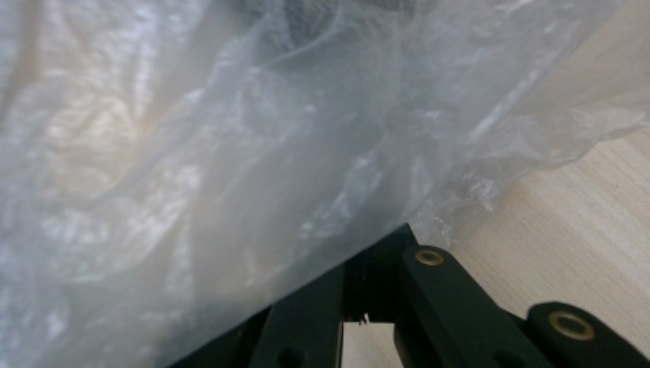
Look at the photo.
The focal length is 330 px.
The z-distance from the camera to pixel (414, 328) is 0.070 metres.
Between pixel (275, 307) and pixel (535, 227), the one that comes first in depth is pixel (275, 307).
The distance from pixel (557, 36) to pixel (275, 307) is 0.158 metres.
